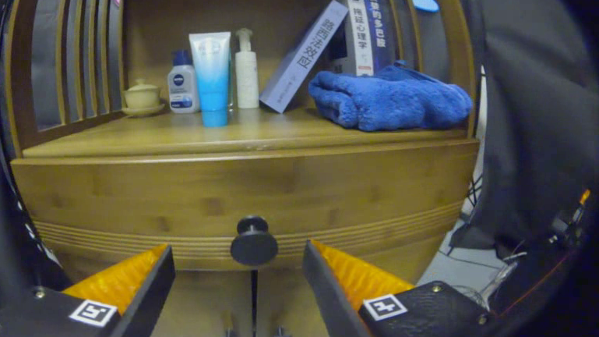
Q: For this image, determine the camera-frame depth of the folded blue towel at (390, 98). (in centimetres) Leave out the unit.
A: 23.9
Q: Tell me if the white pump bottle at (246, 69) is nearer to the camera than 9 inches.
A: No
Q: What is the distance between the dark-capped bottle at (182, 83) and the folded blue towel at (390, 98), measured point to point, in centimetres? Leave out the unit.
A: 35.9
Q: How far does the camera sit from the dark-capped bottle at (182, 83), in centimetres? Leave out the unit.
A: 40.4
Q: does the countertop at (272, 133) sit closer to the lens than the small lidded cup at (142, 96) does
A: Yes
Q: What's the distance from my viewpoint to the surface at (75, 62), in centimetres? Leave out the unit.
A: 24.4
